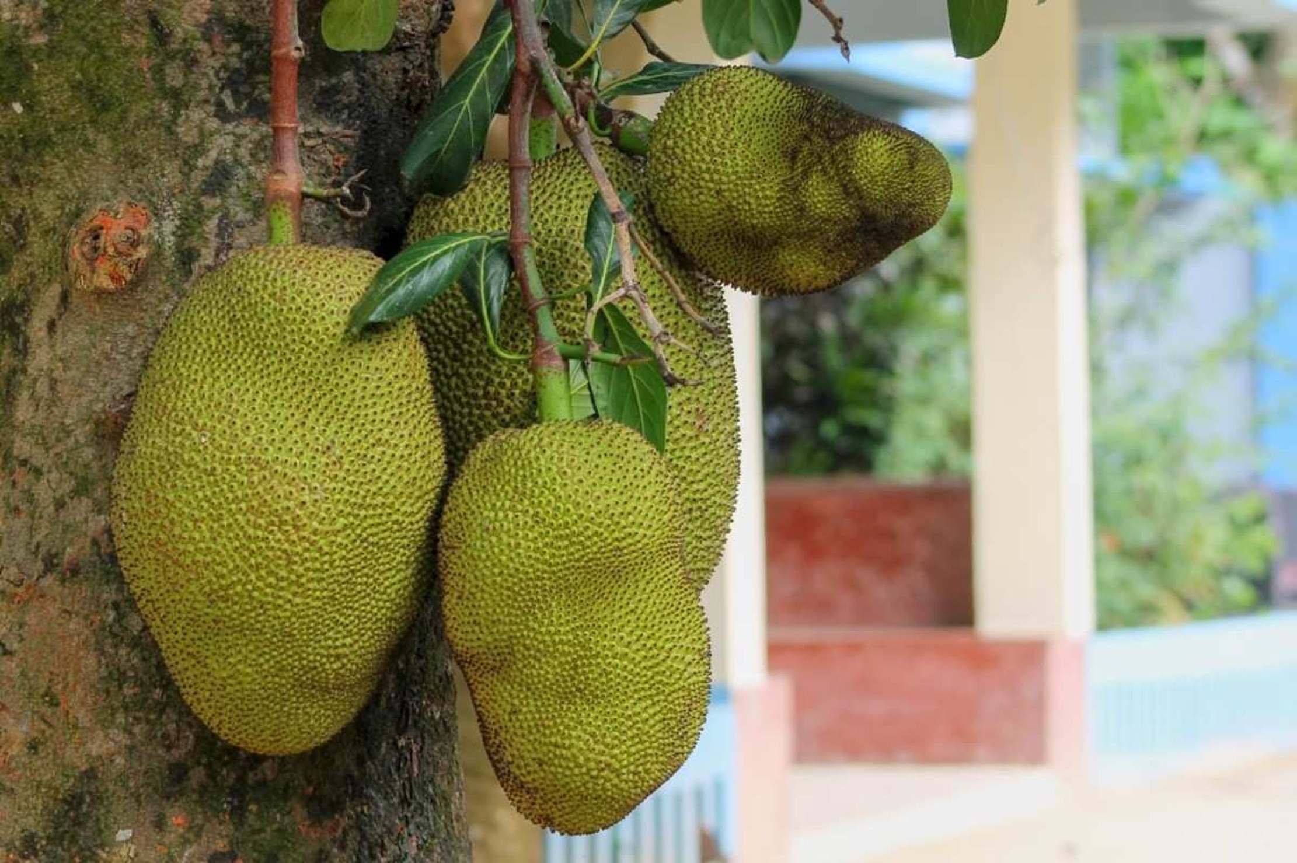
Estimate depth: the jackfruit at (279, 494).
roughly 2.24 meters

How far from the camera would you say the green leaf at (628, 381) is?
roughly 2.36 meters

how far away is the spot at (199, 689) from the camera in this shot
roughly 2.28 meters

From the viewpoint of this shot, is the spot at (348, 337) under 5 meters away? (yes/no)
yes

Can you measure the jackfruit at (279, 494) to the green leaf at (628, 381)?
roughly 0.30 meters

